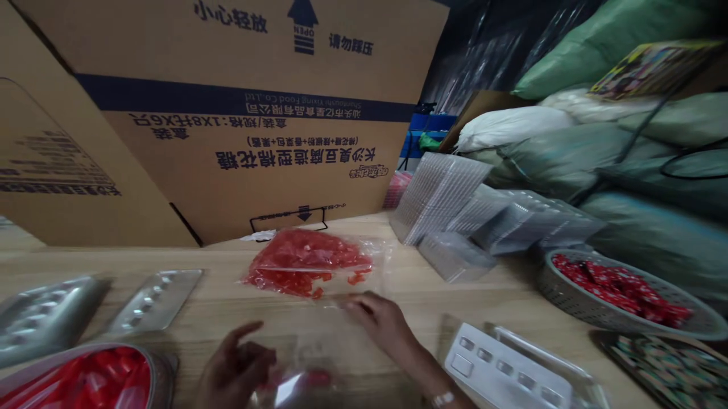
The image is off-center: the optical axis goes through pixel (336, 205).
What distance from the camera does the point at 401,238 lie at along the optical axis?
2.022 feet

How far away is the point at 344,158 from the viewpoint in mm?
510

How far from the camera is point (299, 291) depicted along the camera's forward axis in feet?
1.35

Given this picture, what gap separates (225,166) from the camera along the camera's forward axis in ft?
1.31

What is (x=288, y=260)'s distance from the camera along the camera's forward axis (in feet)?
1.45

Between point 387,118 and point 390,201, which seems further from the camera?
point 390,201

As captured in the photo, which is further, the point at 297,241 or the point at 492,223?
the point at 492,223

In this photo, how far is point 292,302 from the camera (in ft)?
1.28

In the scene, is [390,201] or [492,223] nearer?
[492,223]

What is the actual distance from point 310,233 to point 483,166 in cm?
48.8

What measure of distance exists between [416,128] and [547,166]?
1.00 metres

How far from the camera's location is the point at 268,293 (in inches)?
15.72

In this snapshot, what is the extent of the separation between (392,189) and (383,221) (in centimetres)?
17.6

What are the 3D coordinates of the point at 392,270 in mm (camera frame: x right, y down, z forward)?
(153, 235, 491)

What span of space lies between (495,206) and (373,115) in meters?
0.46

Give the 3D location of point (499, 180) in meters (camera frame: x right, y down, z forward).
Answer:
(0.939, -0.192, 1.038)

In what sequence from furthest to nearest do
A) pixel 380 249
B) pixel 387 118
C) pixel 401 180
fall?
pixel 401 180, pixel 380 249, pixel 387 118

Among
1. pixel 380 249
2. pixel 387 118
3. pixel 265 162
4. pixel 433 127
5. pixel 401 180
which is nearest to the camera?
pixel 265 162

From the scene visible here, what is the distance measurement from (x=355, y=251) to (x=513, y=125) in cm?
115.0

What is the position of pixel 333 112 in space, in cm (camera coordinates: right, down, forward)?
(-0.6, -28.0, 40.7)

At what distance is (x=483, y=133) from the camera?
100.1cm

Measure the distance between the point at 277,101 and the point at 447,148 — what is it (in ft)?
4.44

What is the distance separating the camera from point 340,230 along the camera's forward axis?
0.61m
